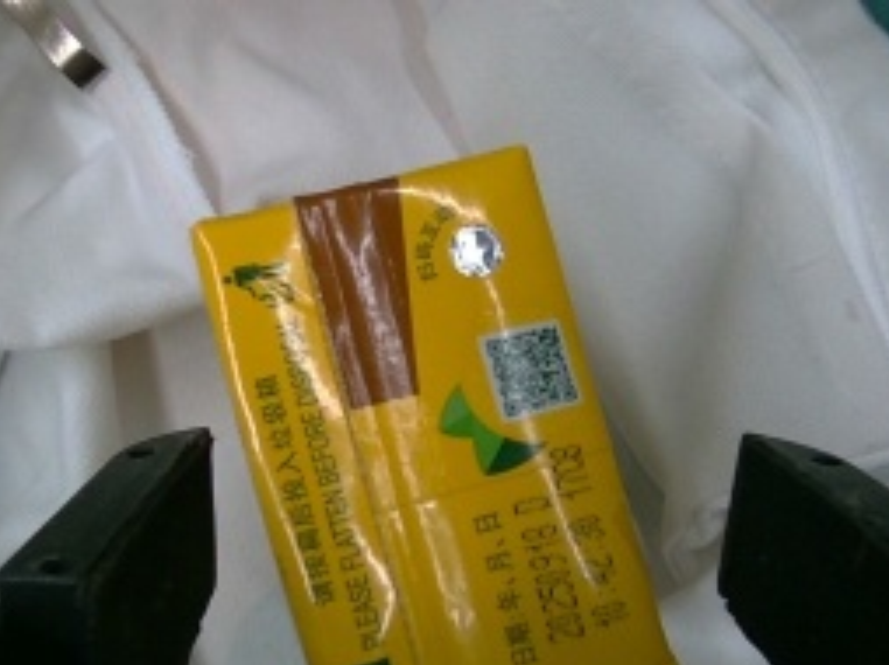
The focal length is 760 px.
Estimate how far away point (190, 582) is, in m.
0.09
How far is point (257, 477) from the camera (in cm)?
8.0
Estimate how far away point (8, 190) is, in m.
0.17
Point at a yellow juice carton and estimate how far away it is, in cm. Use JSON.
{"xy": [414, 393], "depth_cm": 8.2}
